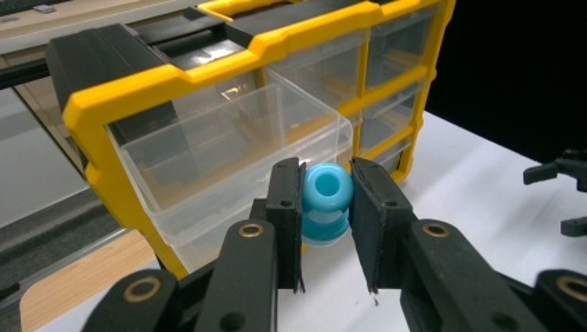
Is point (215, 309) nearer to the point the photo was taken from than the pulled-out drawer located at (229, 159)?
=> yes
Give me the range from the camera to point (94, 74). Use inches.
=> 7.6 in
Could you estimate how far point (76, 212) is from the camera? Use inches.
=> 53.8 in
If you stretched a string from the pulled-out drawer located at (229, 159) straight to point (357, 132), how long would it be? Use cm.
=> 19.6 cm
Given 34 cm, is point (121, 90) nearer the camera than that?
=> yes
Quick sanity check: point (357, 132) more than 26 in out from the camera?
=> no
